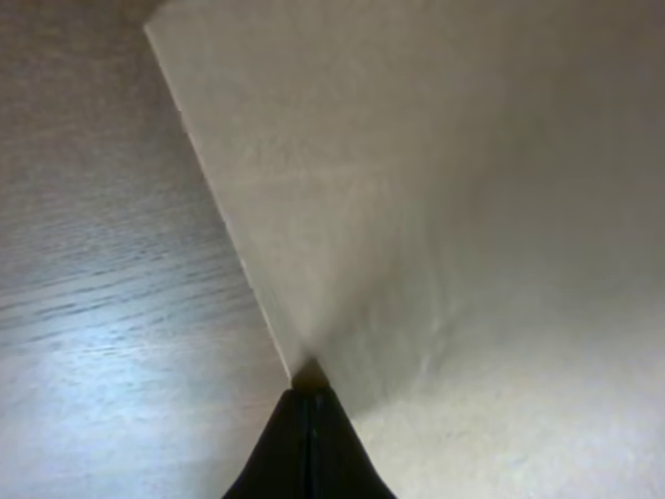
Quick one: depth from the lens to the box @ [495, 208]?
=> 6.9 in or so.
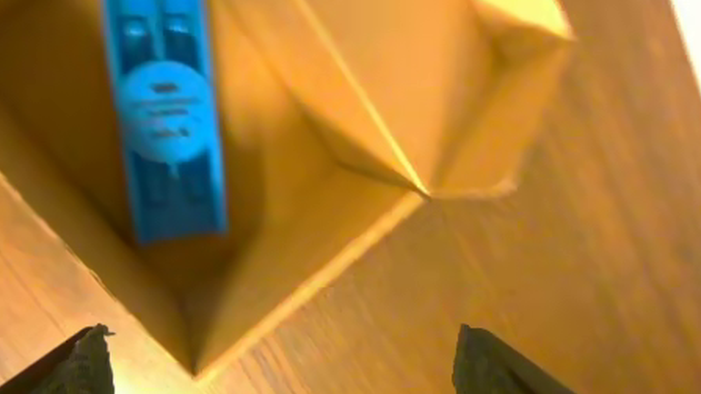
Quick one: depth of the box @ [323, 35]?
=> 8.3 in or so.
